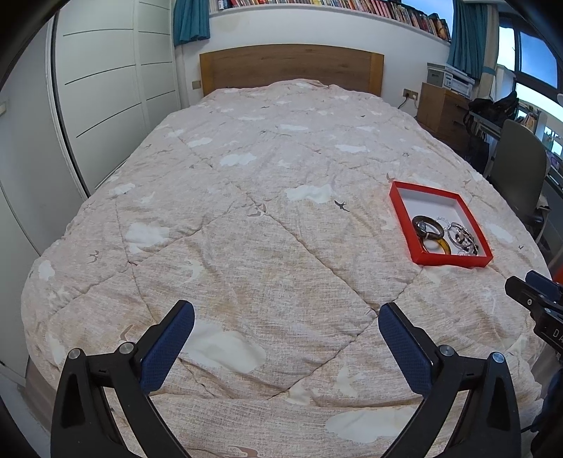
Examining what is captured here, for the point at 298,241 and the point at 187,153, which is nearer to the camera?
the point at 298,241

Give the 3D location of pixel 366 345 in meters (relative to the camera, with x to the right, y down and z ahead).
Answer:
(0.102, 0.133, 0.239)

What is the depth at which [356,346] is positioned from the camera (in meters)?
0.24

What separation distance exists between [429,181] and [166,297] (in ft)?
2.25

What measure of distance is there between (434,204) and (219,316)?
0.52 metres

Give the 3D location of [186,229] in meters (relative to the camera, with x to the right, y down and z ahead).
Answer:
(-0.182, -0.019, 0.368)

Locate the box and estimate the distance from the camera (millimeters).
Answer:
(454, 261), 298 millimeters

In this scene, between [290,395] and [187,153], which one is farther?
[187,153]

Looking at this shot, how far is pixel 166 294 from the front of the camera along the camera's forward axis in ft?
0.94

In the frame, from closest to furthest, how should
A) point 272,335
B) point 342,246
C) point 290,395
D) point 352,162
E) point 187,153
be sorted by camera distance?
point 290,395, point 272,335, point 342,246, point 352,162, point 187,153

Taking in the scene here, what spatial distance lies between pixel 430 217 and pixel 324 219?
0.26 meters

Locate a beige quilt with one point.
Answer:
[246,229]

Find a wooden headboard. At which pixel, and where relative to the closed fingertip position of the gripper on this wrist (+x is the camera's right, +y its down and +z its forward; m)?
[292,67], offset (0.054, -1.447, 1.234)

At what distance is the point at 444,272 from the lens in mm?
291

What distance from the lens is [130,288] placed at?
0.928ft

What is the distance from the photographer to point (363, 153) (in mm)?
625

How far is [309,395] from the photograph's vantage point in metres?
0.20

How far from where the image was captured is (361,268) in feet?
1.04

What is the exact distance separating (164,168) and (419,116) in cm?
215.4

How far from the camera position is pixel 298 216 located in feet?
1.29
